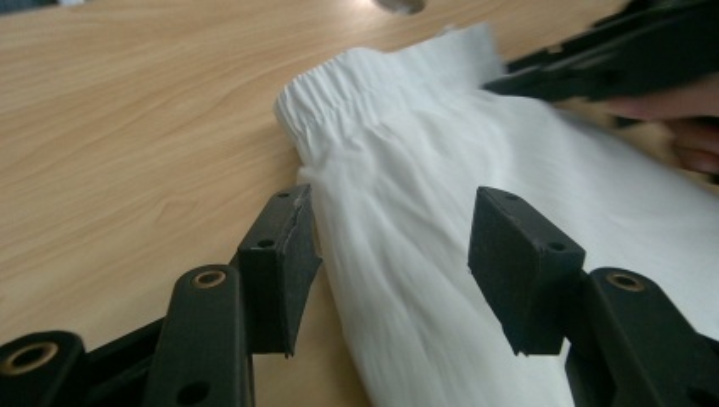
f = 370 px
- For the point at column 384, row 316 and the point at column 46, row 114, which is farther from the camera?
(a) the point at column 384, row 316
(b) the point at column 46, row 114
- b
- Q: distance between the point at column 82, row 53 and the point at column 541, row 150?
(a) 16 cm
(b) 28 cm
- b
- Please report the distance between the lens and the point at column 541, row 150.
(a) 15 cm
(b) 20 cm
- b
